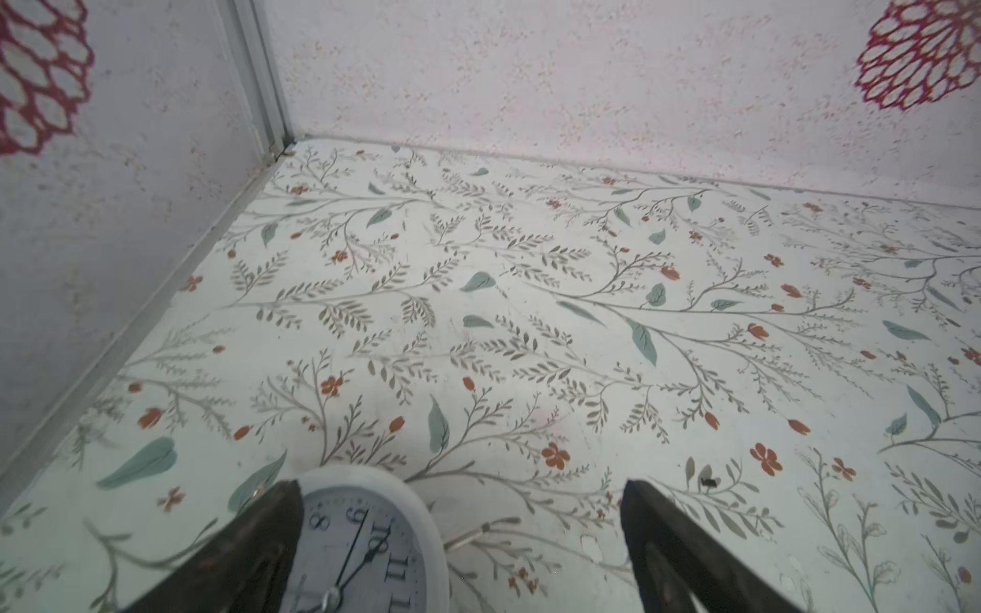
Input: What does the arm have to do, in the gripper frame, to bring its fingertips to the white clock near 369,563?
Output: Left: 33 mm, down: 50 mm and forward: 12 mm
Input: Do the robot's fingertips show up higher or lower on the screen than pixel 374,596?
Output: Higher
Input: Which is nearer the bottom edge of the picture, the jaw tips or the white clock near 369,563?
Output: The white clock near 369,563
